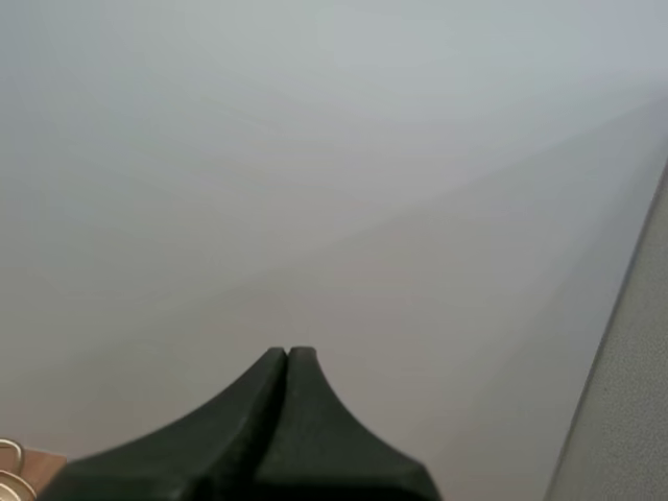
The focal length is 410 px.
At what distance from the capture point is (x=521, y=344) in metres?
0.530

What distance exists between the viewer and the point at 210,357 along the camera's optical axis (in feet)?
1.649

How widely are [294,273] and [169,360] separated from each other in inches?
7.51

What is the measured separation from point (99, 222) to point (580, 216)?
23.01 inches

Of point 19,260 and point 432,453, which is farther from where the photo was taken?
point 432,453

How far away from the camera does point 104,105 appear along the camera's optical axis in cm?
43.9

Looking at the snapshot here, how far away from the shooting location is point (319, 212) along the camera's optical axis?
481mm

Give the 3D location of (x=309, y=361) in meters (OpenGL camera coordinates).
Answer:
(-0.007, -0.029, -0.108)

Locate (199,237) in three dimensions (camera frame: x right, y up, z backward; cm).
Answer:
(-16.1, 2.0, -47.4)

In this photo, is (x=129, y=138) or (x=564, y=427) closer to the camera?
(x=129, y=138)

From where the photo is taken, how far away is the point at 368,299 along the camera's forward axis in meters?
0.503

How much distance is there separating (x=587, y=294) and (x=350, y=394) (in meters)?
0.337

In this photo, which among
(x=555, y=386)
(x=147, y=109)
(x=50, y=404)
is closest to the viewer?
(x=147, y=109)

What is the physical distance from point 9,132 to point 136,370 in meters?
0.304

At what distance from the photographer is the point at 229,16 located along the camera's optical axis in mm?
436

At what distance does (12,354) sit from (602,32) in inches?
31.89

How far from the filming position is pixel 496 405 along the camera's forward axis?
1.779ft

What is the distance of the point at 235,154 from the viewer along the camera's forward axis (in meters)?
0.461

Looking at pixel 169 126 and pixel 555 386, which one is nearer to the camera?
pixel 169 126

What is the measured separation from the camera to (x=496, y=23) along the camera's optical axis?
0.466 m

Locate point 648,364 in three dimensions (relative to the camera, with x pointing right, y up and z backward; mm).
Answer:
(362, -128, -465)

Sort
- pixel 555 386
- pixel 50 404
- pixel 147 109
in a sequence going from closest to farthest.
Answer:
pixel 147 109
pixel 50 404
pixel 555 386

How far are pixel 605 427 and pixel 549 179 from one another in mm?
320
